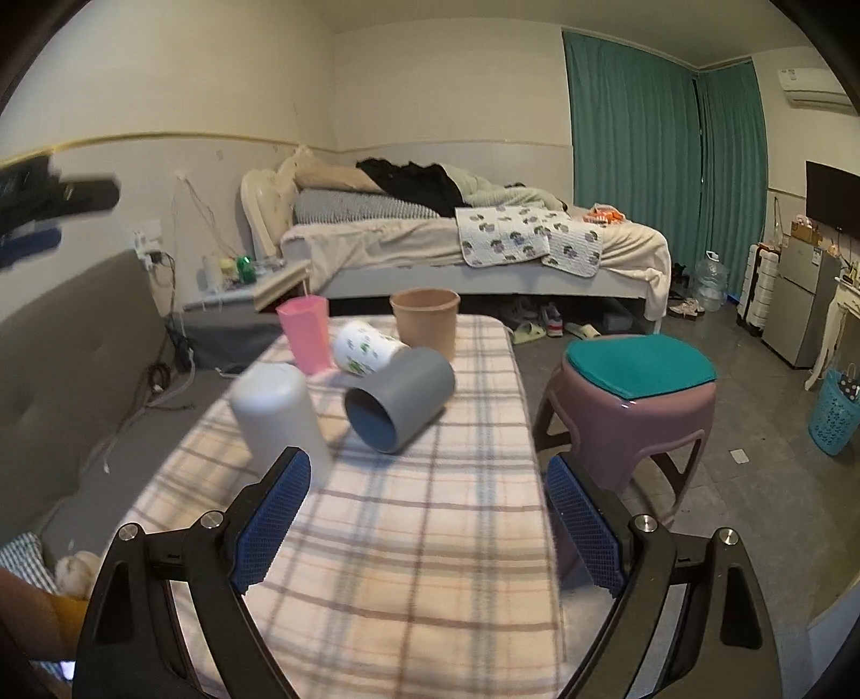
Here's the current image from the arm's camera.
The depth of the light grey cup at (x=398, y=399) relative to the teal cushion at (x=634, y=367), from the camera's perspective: closer.
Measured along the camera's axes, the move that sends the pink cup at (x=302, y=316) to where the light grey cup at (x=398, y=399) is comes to 13.4 cm right, 8.9 cm down and 11.5 cm back.
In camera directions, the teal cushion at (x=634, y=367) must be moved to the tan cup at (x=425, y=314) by 35.2 cm left, 6.7 cm up and 8.8 cm back.
